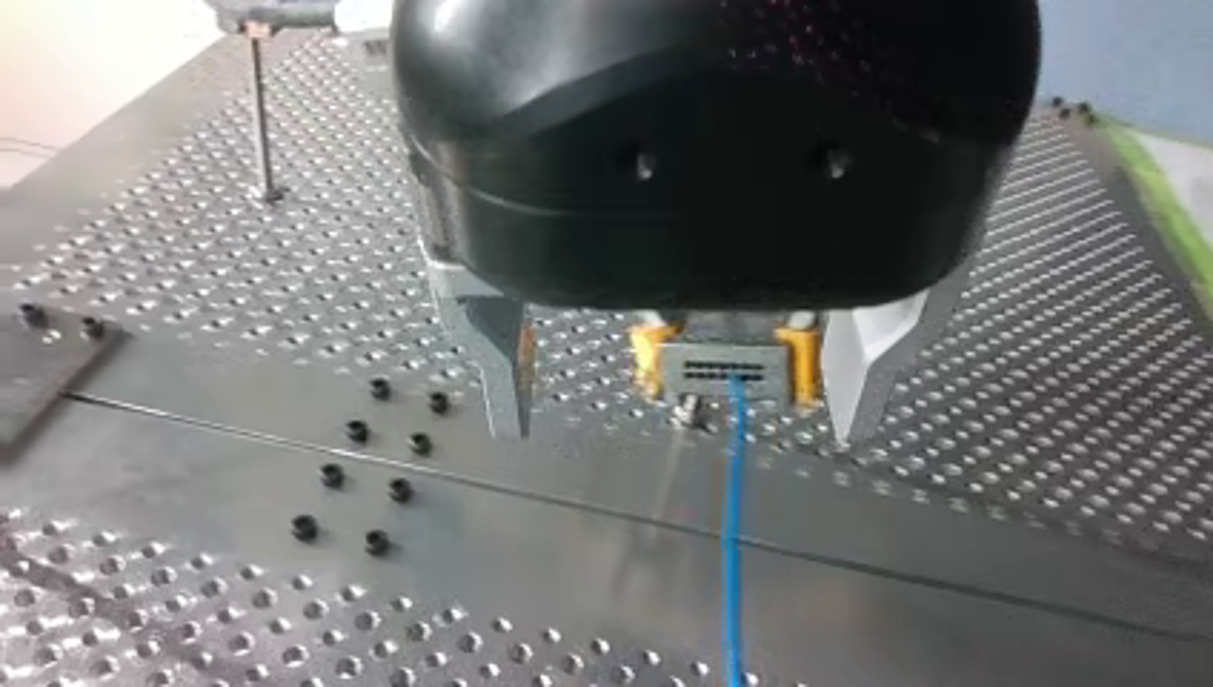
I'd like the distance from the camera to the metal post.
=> 54.5 cm
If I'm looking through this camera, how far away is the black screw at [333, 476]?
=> 38.3 cm
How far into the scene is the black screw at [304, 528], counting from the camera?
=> 36.0 cm
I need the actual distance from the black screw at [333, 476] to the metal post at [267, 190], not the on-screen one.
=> 24.5 cm
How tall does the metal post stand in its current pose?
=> 9.0 cm
